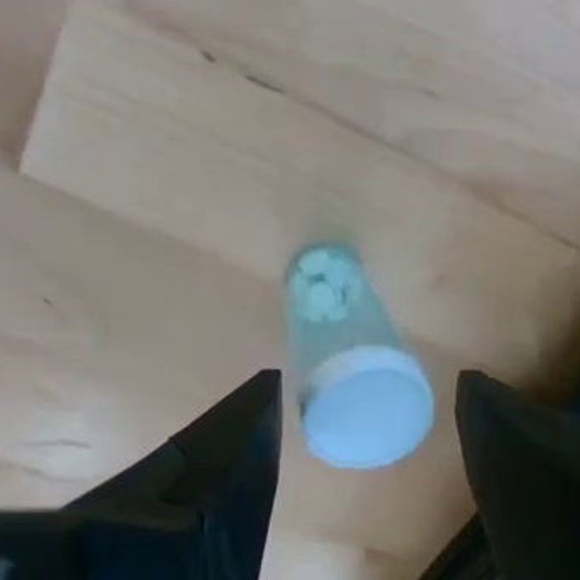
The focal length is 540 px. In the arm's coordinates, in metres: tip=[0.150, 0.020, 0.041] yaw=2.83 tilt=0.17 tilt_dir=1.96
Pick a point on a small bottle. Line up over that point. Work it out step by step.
Small bottle: at (366, 390)
Spot straight below the gripper: (380, 390)
Error right in the picture ≈ -0.004 m
Error up in the picture ≈ 0.005 m
Picture right, in the arm's axes = (cos(yaw), sin(yaw)) = (cos(2.83), sin(2.83)) = (-0.952, 0.307)
Picture up, in the arm's axes = (-sin(yaw), cos(yaw)) = (-0.307, -0.952)
Move = error right × picture right + error up × picture up = -0.004 × (-0.952, 0.307) + 0.005 × (-0.307, -0.952) = (0.002, -0.006) m
Goal = tip + move = (0.150, 0.020) + (0.002, -0.006) = (0.152, 0.014) m
Distance to move = √(0.002² + (-0.006)²) = 0.006 m
Lined up to begin with (within 0.02 m)? 0.006 < 0.02, so yes
